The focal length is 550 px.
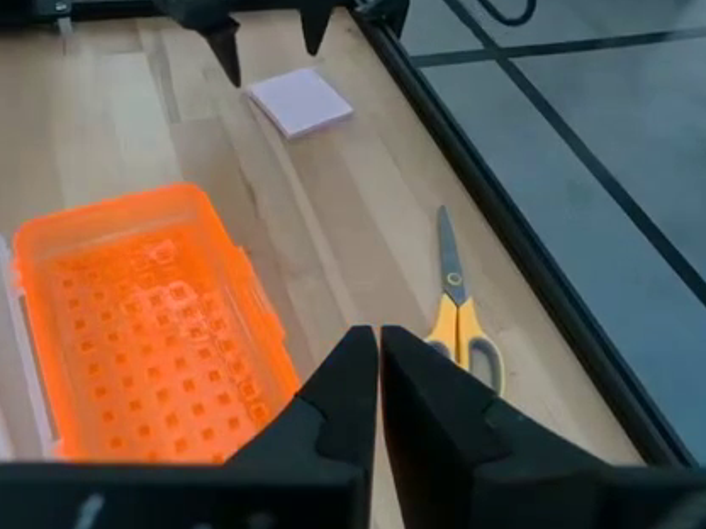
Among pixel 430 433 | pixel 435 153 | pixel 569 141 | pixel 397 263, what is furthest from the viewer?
pixel 569 141

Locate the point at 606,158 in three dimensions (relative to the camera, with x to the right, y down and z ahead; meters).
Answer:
(0.986, -0.415, 2.207)

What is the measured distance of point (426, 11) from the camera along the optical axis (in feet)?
8.575

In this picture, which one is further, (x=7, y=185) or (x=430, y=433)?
(x=7, y=185)

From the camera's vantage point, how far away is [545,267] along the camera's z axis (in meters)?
0.465

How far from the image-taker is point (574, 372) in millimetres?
426

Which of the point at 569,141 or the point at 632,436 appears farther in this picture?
the point at 569,141

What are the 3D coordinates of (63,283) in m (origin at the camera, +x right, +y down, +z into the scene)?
(-0.202, 0.014, 0.369)

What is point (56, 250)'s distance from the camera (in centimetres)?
38.2

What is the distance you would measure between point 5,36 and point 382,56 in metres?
0.382

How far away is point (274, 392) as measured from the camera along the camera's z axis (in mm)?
354

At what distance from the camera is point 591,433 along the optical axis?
39.9 centimetres

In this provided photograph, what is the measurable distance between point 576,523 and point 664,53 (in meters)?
3.330

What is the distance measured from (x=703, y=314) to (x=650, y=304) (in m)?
0.182

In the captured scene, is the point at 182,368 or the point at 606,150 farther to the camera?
the point at 606,150

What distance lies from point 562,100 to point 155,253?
2.341 metres

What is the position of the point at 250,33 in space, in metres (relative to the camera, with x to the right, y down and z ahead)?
(-0.113, -0.252, 0.591)

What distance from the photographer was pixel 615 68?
8.624 feet

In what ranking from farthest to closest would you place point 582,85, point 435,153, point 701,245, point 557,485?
point 582,85, point 701,245, point 435,153, point 557,485

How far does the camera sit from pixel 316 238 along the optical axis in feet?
1.465

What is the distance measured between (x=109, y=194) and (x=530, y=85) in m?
2.303

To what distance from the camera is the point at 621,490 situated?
0.036 meters

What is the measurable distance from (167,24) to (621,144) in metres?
2.157
